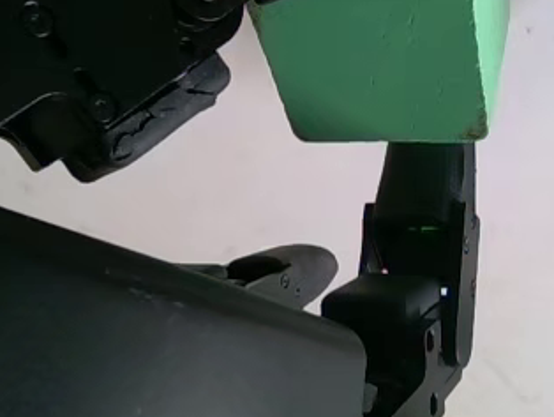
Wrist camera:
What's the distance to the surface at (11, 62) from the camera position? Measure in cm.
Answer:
7.7
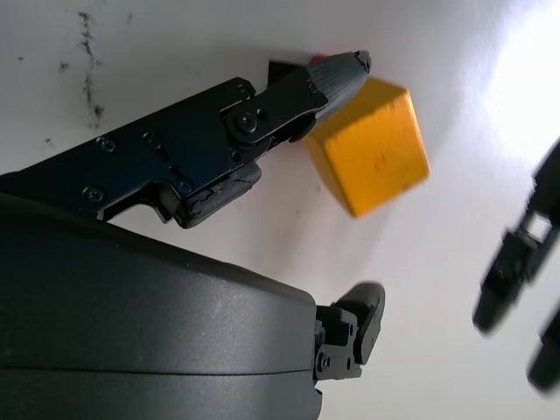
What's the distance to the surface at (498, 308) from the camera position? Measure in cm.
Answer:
24.8
